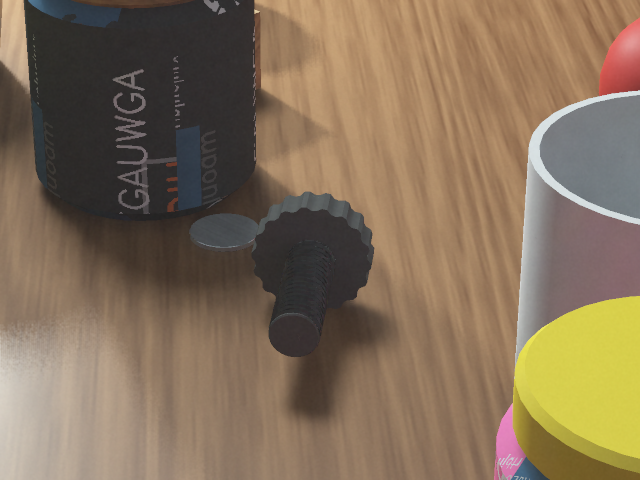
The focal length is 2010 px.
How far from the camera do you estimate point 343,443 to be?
0.58m

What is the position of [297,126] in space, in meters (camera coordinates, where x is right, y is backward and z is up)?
(-0.009, -0.765, 0.043)

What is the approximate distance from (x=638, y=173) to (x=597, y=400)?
20.8cm

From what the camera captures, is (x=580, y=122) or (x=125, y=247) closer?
(x=580, y=122)

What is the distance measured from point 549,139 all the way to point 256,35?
0.23 meters

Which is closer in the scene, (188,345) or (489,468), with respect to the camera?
(489,468)

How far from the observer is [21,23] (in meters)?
0.85

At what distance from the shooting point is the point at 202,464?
0.57 m

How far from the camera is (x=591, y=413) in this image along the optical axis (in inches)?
16.22

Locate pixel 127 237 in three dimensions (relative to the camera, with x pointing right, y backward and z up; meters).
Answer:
(-0.066, -0.689, 0.001)

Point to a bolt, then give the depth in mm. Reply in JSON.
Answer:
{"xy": [310, 265], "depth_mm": 621}

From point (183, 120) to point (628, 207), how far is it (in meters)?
0.16

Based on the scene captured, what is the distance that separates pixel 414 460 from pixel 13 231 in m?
0.19

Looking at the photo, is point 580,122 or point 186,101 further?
point 186,101

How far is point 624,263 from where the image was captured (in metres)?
0.54

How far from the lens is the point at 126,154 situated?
680mm

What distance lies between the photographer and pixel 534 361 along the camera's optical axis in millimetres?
429

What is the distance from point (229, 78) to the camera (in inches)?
26.91
